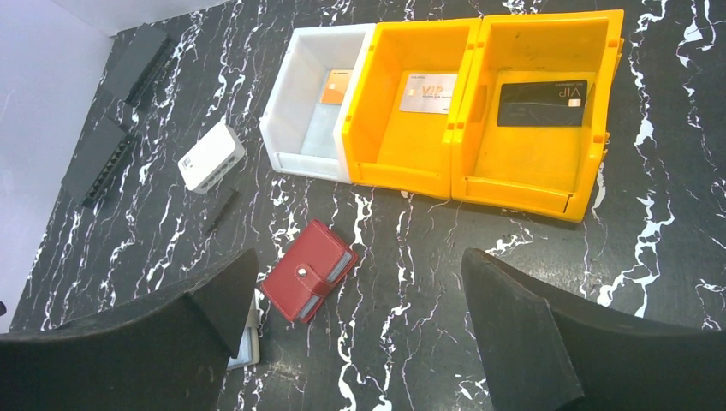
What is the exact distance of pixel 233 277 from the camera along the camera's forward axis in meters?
0.124

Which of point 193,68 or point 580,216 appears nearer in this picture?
point 580,216

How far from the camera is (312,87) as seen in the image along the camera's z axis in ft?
1.693

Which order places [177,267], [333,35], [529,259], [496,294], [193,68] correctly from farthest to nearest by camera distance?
1. [193,68]
2. [177,267]
3. [333,35]
4. [529,259]
5. [496,294]

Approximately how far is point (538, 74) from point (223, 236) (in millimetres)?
458

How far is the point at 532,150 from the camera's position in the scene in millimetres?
388

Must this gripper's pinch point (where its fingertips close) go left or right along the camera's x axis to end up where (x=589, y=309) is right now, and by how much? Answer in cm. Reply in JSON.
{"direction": "right", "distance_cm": 5.1}

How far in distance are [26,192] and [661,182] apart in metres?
1.052

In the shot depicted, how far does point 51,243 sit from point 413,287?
737 mm

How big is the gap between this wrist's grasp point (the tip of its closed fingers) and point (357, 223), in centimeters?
30.3

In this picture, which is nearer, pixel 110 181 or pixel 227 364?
pixel 227 364

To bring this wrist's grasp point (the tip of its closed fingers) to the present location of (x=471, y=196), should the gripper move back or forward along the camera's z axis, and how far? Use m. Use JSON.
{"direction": "forward", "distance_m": 0.218}

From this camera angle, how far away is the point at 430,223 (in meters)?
0.415

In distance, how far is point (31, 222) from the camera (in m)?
0.761

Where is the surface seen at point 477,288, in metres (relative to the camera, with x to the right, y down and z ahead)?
(0.040, 0.028, 0.130)

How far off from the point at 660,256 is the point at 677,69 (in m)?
0.185

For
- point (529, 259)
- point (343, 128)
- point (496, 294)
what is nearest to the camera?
point (496, 294)

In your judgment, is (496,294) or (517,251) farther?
(517,251)

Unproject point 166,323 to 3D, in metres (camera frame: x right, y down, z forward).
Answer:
(-0.044, 0.025, 0.082)

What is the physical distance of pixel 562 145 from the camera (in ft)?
1.235

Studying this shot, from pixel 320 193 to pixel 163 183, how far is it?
1.044ft

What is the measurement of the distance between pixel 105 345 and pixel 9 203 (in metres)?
0.942

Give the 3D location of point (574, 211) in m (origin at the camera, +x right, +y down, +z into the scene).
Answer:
(0.185, 0.002, 0.324)

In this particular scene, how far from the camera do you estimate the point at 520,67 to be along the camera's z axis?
16.15 inches

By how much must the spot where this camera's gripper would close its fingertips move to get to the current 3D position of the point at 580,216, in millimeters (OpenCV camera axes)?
(193, -13, 175)

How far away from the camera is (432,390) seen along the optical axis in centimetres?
36.6

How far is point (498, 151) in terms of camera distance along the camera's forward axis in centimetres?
40.2
